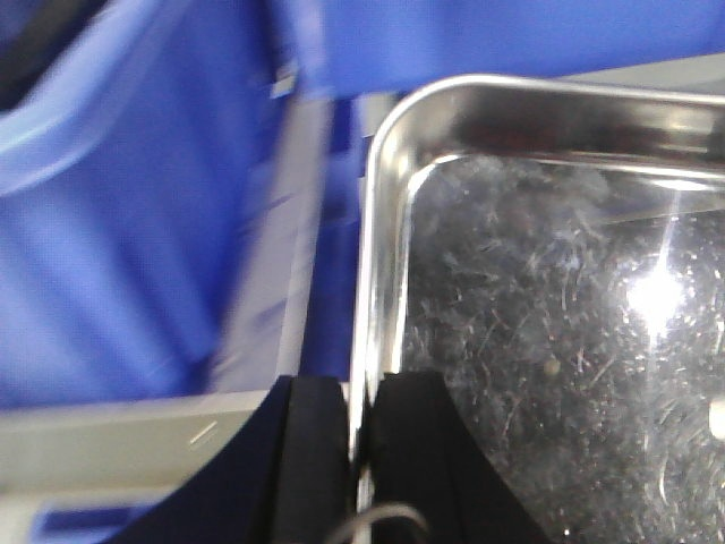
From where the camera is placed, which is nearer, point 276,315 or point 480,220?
point 480,220

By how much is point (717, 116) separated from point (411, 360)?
0.119 metres

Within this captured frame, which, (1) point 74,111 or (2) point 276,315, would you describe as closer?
(1) point 74,111

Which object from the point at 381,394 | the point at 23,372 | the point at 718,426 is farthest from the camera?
the point at 23,372

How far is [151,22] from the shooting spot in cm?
25.0

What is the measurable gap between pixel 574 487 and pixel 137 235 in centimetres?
18.5

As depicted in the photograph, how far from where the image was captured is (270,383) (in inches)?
10.56

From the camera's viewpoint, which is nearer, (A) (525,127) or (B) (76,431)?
(A) (525,127)

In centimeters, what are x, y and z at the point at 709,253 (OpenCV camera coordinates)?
(11.6, 0.2, 18.0)

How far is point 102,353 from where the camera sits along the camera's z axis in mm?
248

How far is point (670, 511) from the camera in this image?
0.148 m

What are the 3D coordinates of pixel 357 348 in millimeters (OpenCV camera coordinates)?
(2, 25, 136)

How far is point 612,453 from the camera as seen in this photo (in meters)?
0.157

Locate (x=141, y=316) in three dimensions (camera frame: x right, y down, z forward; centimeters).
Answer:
(-9.1, 3.0, 24.3)

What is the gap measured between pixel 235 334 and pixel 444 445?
0.751ft

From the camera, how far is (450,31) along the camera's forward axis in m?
0.374

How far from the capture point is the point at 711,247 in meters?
0.180

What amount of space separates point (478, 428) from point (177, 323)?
0.547 feet

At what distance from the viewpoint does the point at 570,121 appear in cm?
18.3

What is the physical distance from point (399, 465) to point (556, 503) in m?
0.093

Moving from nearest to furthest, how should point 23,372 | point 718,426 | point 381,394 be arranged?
point 381,394 < point 718,426 < point 23,372

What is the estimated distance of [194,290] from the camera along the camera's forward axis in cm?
28.9

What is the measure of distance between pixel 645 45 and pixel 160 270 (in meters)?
0.358
